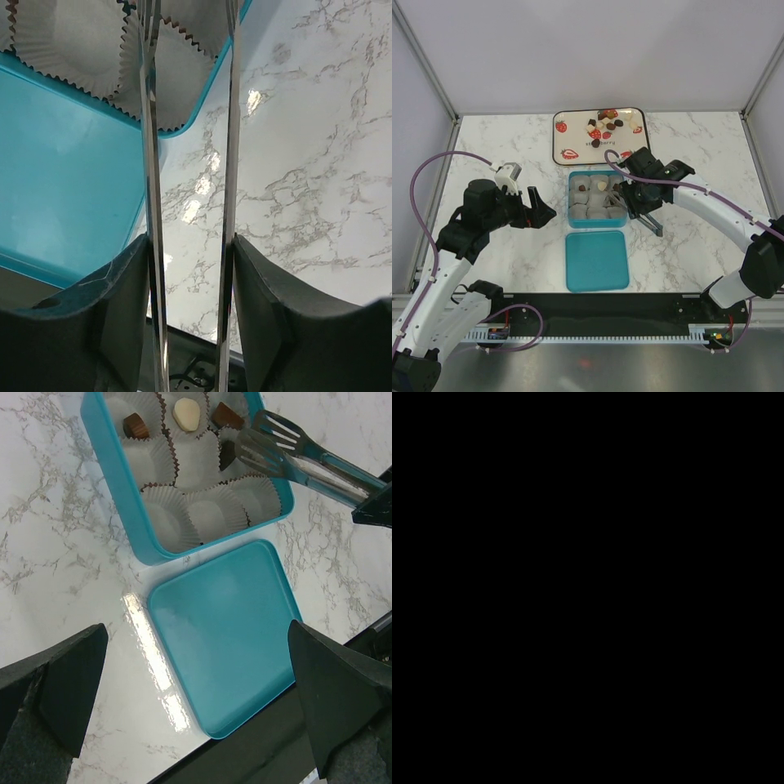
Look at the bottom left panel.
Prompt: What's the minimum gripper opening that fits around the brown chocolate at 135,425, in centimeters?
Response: 2.1

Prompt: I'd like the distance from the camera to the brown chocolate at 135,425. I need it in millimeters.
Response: 313

